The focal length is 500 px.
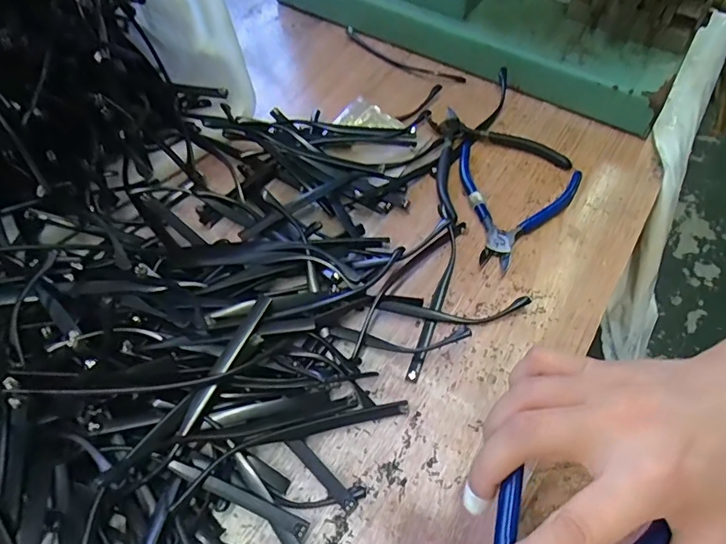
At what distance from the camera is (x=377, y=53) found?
512 millimetres

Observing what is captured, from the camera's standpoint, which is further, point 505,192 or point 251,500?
point 505,192

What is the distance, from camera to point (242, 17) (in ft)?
1.822

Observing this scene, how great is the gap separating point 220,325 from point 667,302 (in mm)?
1195

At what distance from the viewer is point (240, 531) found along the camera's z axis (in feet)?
0.934

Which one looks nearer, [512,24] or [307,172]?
[307,172]

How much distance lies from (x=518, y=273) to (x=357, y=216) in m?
0.134

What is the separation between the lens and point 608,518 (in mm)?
168

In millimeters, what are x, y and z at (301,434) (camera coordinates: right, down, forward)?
(-35, 96, 300)

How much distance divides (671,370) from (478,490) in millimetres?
99

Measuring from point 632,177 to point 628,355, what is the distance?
17.1 cm

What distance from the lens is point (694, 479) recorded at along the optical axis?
170mm

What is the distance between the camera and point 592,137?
42.6 cm

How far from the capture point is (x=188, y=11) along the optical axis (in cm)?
37.5

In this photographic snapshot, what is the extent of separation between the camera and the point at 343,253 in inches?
14.35

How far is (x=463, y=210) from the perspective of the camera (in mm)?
395

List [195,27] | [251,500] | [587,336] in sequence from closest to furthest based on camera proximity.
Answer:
[251,500] → [587,336] → [195,27]

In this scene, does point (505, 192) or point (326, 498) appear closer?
point (326, 498)

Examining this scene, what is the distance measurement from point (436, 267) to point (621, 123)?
0.232 m

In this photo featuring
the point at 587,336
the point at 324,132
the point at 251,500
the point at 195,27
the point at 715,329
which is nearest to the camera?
the point at 251,500

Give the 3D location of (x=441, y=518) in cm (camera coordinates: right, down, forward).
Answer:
(4.5, 13.9, 27.6)

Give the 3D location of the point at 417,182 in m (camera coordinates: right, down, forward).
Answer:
(0.047, -0.076, 0.417)

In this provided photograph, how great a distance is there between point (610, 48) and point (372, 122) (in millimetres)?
231
